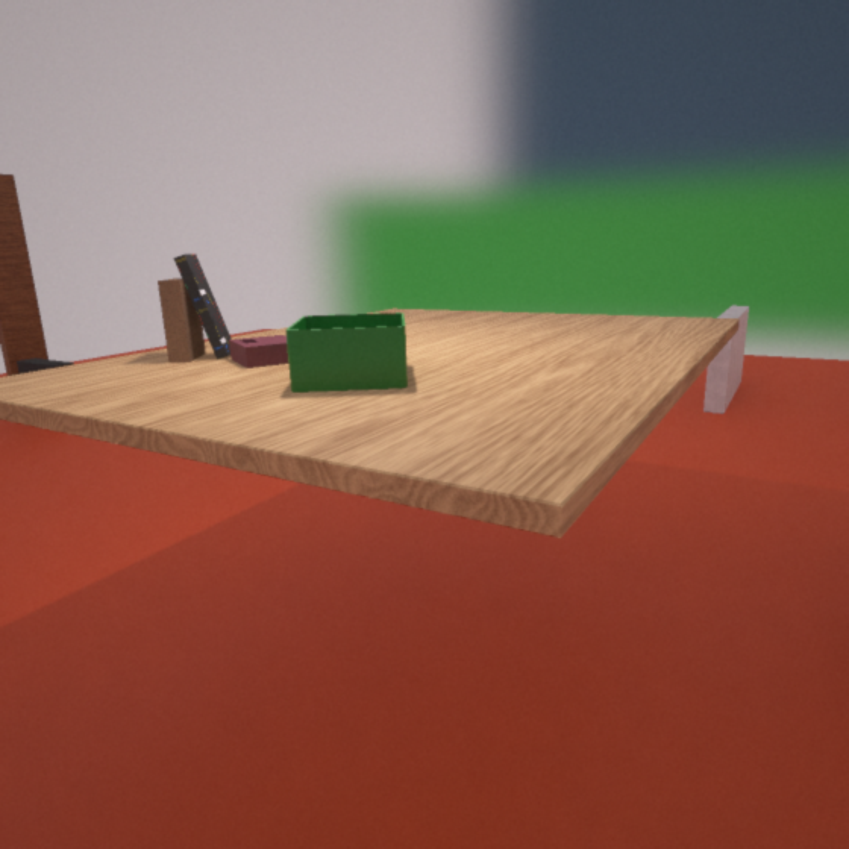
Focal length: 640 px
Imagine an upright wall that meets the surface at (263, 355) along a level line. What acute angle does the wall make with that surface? 0°
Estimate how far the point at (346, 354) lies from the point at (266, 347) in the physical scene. 11in
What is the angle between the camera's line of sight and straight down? 74°
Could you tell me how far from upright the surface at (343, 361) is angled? 0°
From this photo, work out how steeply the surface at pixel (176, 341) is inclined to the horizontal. 90°
